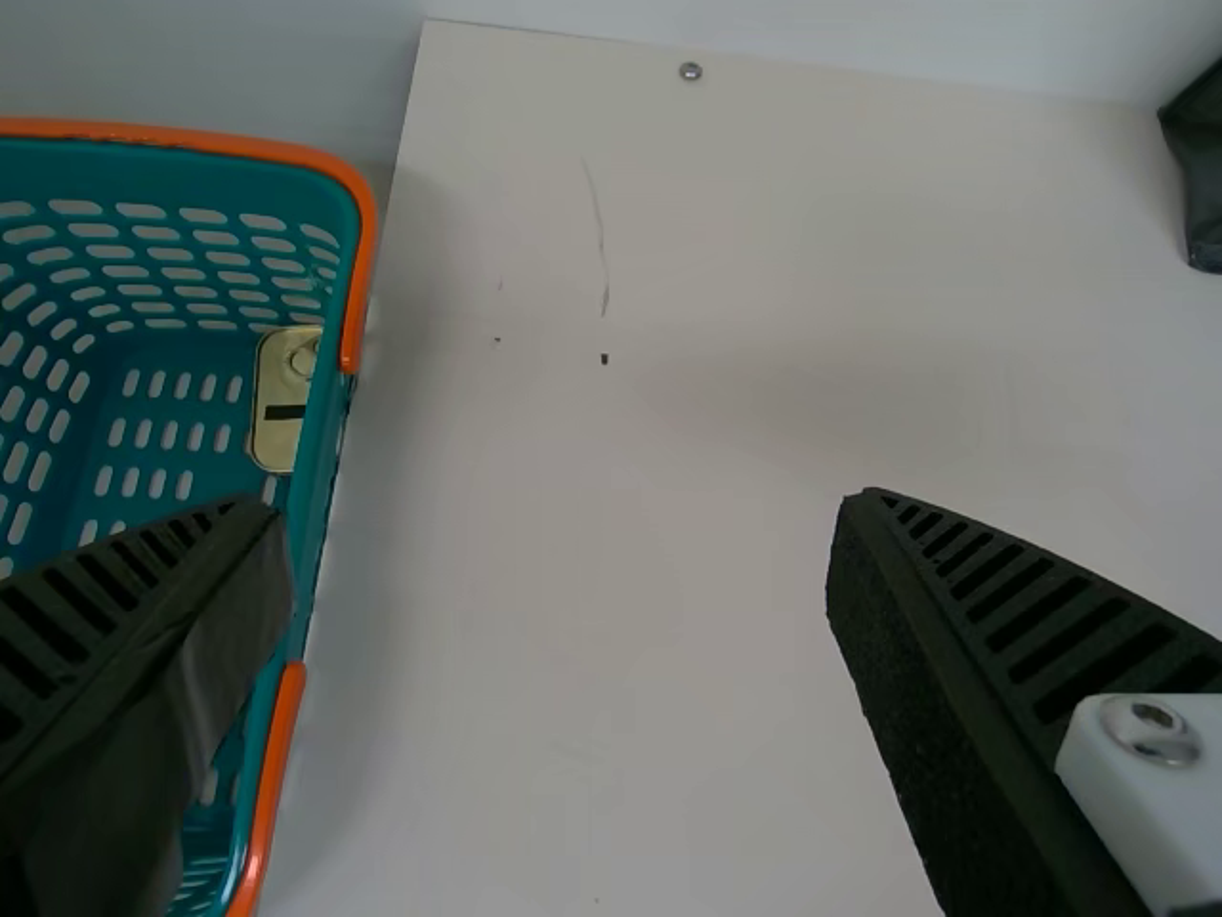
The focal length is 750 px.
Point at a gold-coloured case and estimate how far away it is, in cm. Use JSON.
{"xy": [281, 425], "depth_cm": 46.8}
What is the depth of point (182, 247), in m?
0.44
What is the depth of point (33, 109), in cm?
53.9
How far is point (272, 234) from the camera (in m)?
0.42
